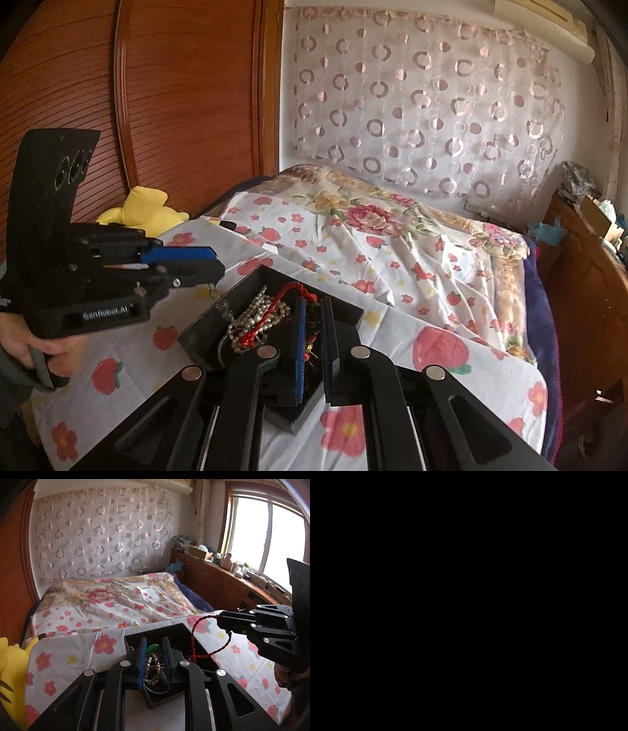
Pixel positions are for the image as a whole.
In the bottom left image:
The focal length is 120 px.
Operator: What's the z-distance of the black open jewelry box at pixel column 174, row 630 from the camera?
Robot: That's 9.5 inches.
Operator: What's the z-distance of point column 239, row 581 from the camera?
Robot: That's 41.1 inches.
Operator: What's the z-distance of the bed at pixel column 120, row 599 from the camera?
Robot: That's 33.9 inches.
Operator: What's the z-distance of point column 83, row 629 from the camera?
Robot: That's 20.0 inches.
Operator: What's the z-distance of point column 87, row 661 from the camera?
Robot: That's 7.9 inches.
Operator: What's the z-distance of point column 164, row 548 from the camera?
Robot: That's 74.8 inches.
